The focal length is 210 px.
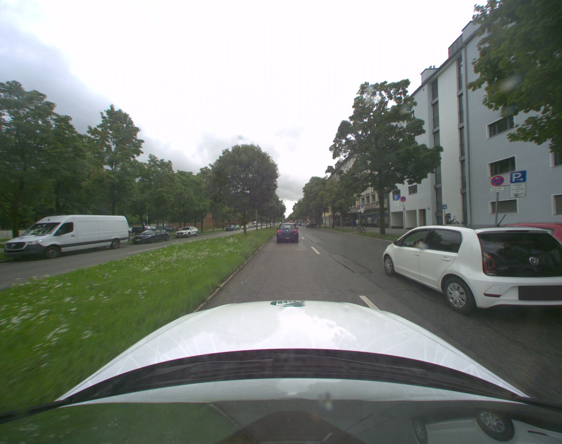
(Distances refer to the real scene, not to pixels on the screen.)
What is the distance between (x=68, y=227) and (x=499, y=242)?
20.0 m

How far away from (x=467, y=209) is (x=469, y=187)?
7.19ft

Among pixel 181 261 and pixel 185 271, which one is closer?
pixel 185 271

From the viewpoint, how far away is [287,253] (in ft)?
33.6

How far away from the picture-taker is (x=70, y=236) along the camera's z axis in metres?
13.2

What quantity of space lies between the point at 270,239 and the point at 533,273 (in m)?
16.4

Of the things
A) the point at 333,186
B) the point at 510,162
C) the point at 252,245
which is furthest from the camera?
the point at 333,186

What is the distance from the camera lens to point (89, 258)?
1106 cm

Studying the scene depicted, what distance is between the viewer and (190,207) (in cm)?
3702

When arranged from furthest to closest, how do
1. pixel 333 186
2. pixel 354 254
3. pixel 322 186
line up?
1. pixel 322 186
2. pixel 333 186
3. pixel 354 254

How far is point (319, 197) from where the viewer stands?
1604 inches

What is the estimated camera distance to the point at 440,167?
22.0 m

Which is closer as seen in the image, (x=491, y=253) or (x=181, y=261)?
(x=491, y=253)

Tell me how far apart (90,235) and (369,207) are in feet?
120

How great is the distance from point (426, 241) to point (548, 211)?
14.5 metres

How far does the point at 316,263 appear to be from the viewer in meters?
7.60

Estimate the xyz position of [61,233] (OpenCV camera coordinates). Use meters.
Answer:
(-13.56, 0.78, 12.76)

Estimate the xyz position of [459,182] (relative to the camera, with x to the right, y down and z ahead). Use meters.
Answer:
(15.74, -3.38, 18.96)

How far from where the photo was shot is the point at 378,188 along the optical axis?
66.8 ft

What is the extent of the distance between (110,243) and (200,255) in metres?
13.5

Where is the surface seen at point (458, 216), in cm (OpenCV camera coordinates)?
(1584, -42, 1923)

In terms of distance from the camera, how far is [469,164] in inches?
690

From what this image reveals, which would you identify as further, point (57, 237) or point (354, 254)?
point (57, 237)
